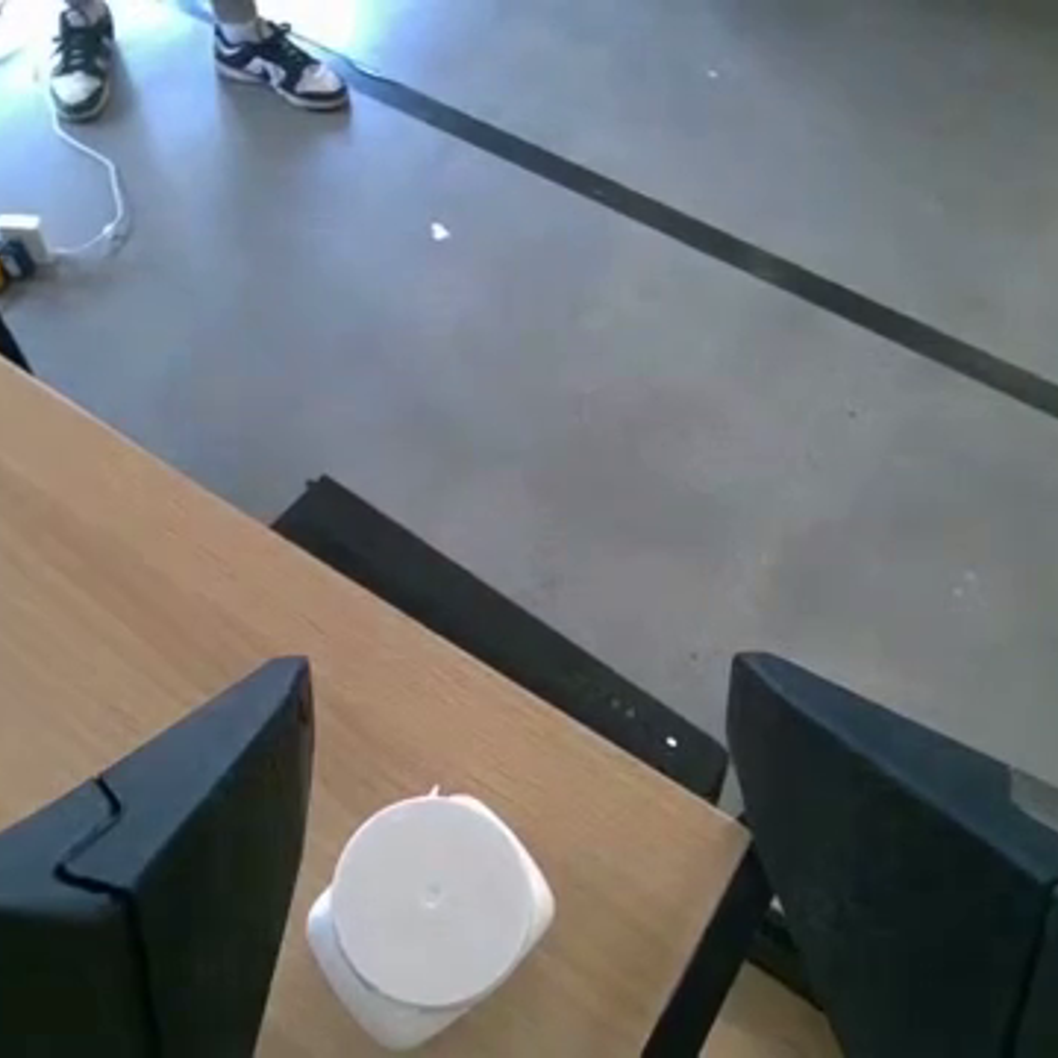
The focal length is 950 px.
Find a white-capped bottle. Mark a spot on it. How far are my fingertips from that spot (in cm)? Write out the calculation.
Where the fingertips would meet: at (539, 692), depth ≈ 10.9 cm
White-capped bottle: at (427, 900), depth ≈ 18.2 cm
Ahead = object depth - fingertip depth = 18.2 - 10.9 = 7.3 cm
Right of the fingertips ≈ -1.4 cm
Down from the fingertips ≈ 5.2 cm
Straight-line distance = sqrt(ahead^2 + right^2 + down^2) = sqrt(7.3^2 + (-1.4)^2 + 5.2^2) = 9.1 cm
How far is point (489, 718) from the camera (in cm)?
28.9
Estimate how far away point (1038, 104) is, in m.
1.972
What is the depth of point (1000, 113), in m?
1.951
